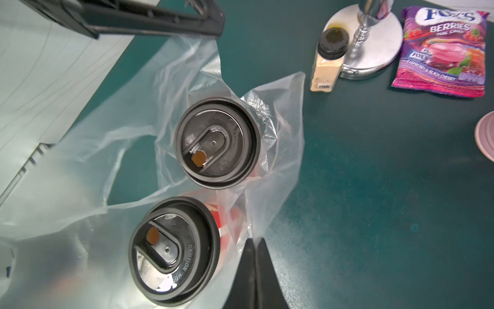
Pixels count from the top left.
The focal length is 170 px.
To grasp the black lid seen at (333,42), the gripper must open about 1.6 inches.
